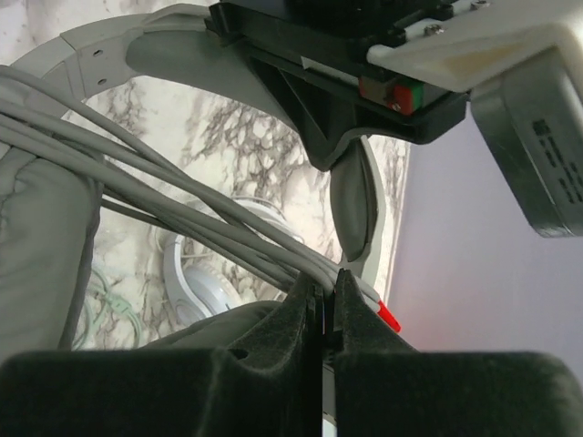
1. How long is a straight line from the fingertips to the padded cup at column 13, row 247? Tell me briefly.
It measures 105 mm.
